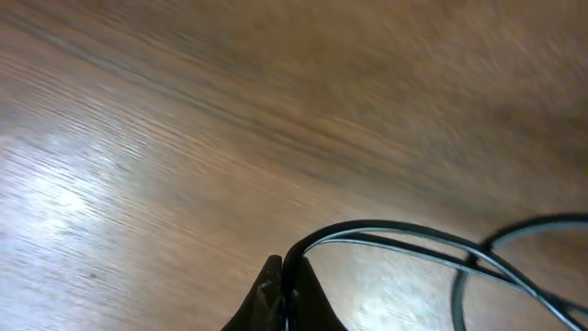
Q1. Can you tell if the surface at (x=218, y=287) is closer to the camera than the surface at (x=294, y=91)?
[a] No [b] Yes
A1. [a]

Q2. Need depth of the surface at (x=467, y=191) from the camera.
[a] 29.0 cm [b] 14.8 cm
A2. [b]

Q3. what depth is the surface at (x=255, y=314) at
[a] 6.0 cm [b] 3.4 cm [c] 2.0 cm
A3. [a]

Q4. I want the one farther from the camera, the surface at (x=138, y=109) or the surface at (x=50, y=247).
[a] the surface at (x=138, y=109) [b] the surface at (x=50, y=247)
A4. [b]

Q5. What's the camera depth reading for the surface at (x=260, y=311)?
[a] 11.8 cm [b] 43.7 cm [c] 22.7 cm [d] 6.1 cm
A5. [d]

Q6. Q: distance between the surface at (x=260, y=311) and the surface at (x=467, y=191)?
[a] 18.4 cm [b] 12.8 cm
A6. [b]

